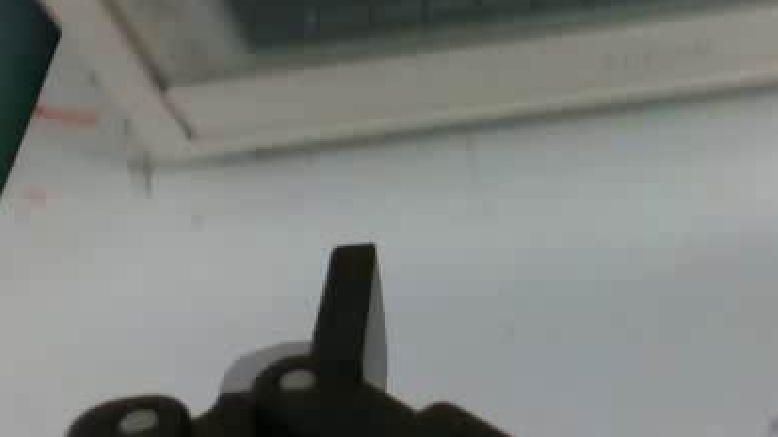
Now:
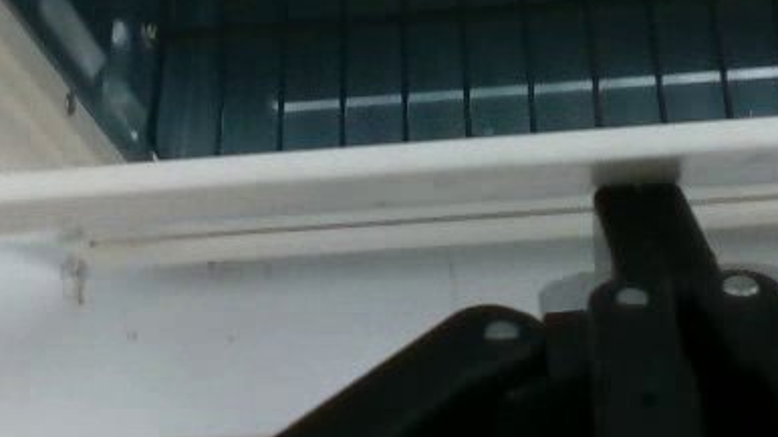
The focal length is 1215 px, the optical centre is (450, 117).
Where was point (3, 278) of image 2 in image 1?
[76, 182]
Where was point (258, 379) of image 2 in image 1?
[308, 246]
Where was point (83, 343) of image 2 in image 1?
[155, 228]
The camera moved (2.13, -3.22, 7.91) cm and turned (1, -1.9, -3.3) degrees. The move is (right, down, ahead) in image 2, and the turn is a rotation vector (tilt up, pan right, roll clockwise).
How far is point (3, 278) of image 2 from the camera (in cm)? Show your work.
Match in image 1: (76, 182)
Lens distortion: small
Without the rotation = (76, 182) rotated by (-1, 1.9, 3.3) degrees = (116, 182)
Shift in x = 116 - 3 = 113 px
Pixels from centre = 116 - 450 = -334 px
Depth = (focal length · move right - pixels from centre · move ahead) / shift = (1215 · 2.13 - (-334) · 7.91) / 113 = (2587.95 - (-2641.94)) / 113 = 5229.89 / 113 = 46.3 cm
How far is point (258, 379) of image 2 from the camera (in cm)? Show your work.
Match in image 1: (308, 246)
Lens distortion: small
Without the rotation = (308, 246) rotated by (-1, 1.9, 3.3) degrees = (341, 260)
Shift in y = 260 - 379 = -119 px
Pixels from centre = 260 - 117 = 143 px
Depth = (focal length · move down - pixels from centre · move ahead) / shift = (1215 · (-3.22) - 143 · 7.91) / (-119) = (-3912.3 - 1131.13) / (-119) = -5043.43 / (-119) = 42.4 cm
